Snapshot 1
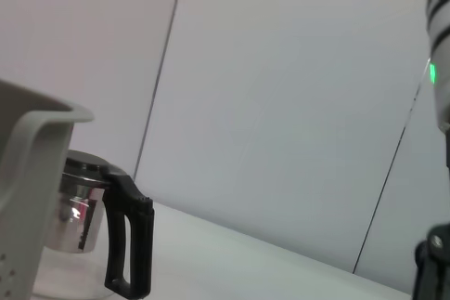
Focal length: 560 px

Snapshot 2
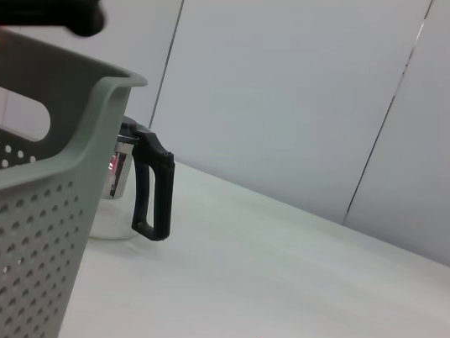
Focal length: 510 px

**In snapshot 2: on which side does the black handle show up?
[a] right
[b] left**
[b]

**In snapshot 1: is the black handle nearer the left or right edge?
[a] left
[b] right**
[a]

